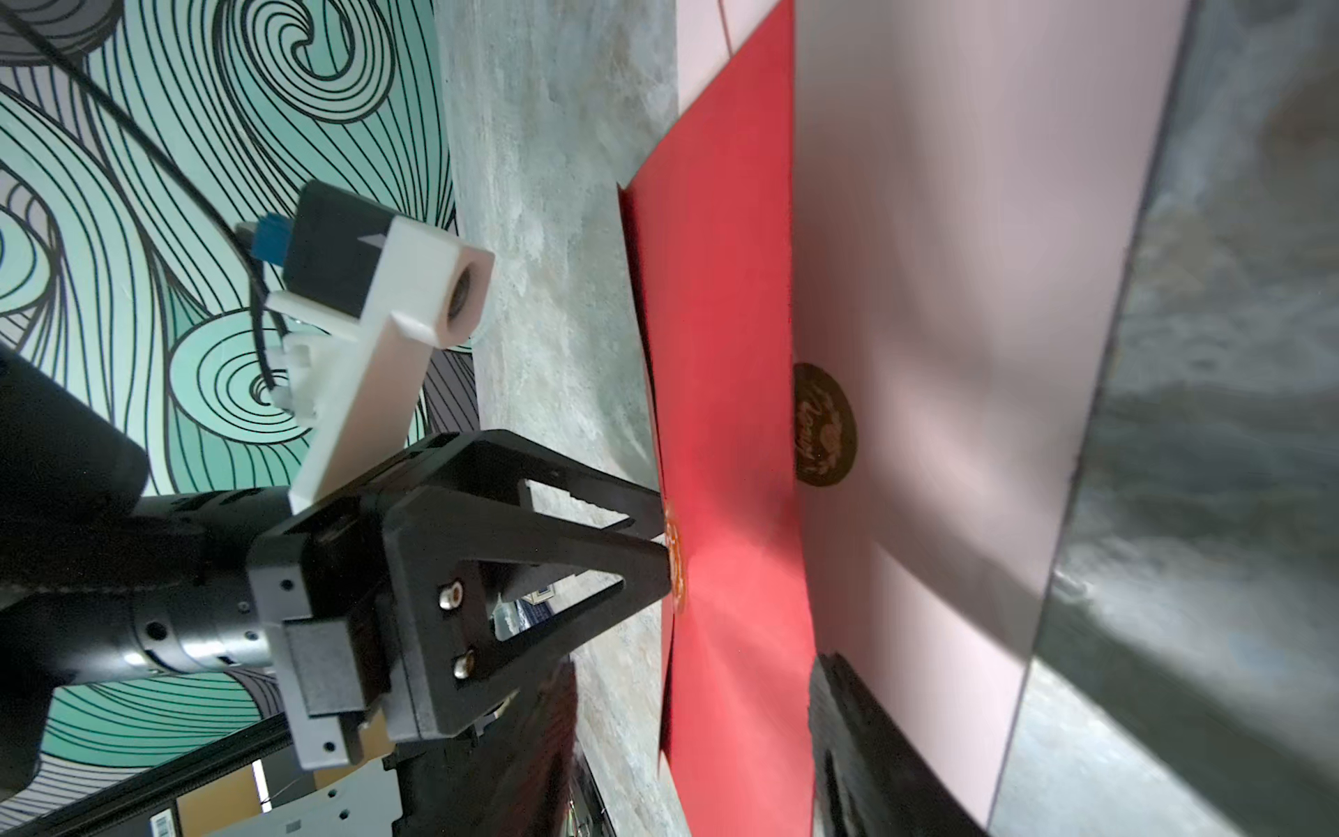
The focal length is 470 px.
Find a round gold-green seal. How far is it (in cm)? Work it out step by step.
Position in the image: (825, 420)
Opposite edges: (824, 371), (826, 485)
Apparent size = √((826 − 824)² + (485 − 371)²) = 114 px
Physical size ≈ 2.8 cm
Depth = focal length × physical size / apparent size = 470 × 2.8 / 114 = 11.5 cm
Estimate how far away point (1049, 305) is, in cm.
7.3
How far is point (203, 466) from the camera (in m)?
0.471
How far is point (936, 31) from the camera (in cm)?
7.8
